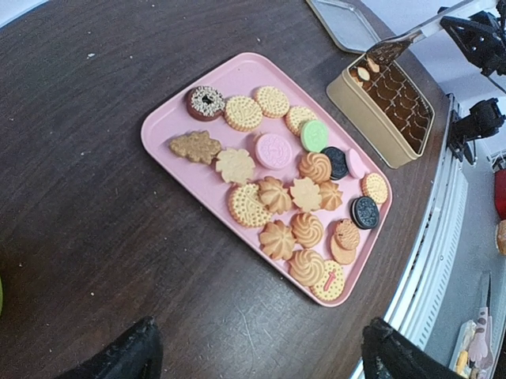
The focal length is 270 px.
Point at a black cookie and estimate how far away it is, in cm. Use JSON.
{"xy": [336, 155], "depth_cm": 34.5}
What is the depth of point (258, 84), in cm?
34.1
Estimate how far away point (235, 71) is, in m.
0.33
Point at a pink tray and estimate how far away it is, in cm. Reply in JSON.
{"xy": [248, 71], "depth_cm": 34.1}
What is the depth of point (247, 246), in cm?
27.7
